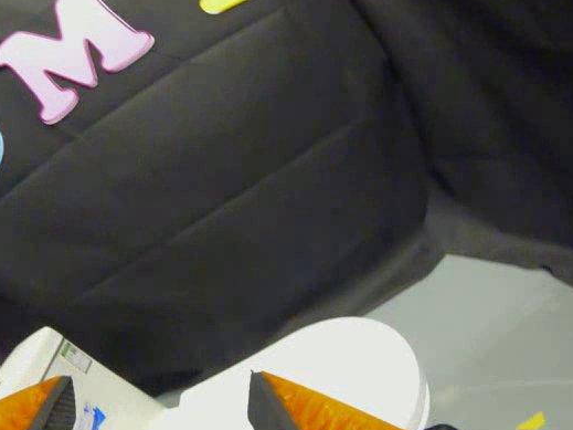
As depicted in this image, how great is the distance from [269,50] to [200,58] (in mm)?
190

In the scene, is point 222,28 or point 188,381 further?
point 188,381

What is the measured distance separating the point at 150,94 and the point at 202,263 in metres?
0.55

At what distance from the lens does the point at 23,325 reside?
2.875 ft

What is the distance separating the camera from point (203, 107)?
2.865 feet

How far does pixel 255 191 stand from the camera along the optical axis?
981 millimetres

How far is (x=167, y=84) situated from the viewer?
830 millimetres

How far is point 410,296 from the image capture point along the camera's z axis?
120.3 centimetres

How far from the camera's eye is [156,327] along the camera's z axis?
1.02 meters

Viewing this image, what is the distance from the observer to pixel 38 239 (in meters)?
0.82

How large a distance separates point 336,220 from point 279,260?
0.22m

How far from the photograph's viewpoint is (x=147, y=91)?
2.690 feet

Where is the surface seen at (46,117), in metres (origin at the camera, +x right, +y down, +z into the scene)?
(-0.595, -0.307, 0.756)

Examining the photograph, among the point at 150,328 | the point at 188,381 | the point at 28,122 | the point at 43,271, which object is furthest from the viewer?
the point at 188,381

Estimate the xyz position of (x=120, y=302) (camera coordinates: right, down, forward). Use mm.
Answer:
(-474, 298, 951)

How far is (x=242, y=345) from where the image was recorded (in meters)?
1.17

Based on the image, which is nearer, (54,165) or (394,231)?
(54,165)

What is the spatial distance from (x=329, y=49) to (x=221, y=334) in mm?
1061

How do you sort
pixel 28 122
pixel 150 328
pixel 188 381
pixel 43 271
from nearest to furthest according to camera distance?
pixel 28 122 → pixel 43 271 → pixel 150 328 → pixel 188 381

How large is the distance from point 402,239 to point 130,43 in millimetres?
1075

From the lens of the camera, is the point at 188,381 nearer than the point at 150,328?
No

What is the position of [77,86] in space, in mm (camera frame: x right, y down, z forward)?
(-506, -395, 765)

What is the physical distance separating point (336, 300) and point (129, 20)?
115.9 cm
